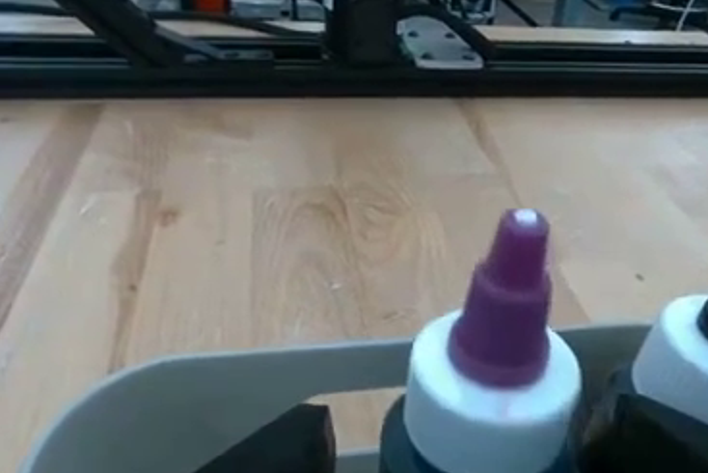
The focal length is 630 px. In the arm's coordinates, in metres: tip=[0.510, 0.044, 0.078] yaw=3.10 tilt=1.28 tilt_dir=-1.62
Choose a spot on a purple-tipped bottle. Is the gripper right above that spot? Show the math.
Purple-tipped bottle: pixel (483, 452)
Going straight down, the gripper lands at: (477, 420)
Error right in the picture ≈ -0.001 m
Error up in the picture ≈ -0.016 m
Picture right, in the arm's axes = (cos(yaw), sin(yaw)) = (cos(3.10), sin(3.10)) = (-0.999, 0.042)
Picture up, in the arm's axes = (-sin(yaw), cos(yaw)) = (-0.042, -0.999)
Move = error right · picture right + error up · picture up = -0.001 · (-0.999, 0.042) + (-0.016) · (-0.042, -0.999) = (0.002, 0.016) m
Target = tip + move = (0.510, 0.044) + (0.002, 0.016) = (0.512, 0.060) m
Length of the move = √(0.002² + 0.016²) = 0.016 m
Lined up (within 0.02 m)? 0.016 < 0.02, so yes
